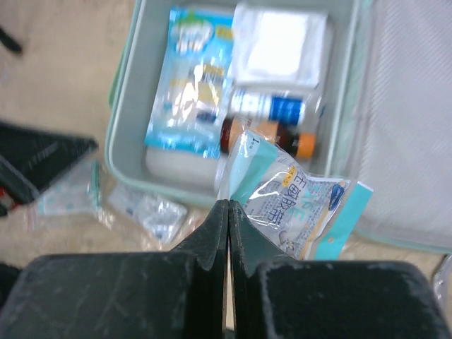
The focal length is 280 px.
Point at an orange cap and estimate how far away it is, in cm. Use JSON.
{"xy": [306, 139], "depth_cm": 29.2}
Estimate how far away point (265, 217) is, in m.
0.156
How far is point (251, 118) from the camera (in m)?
0.311
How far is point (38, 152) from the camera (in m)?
0.227
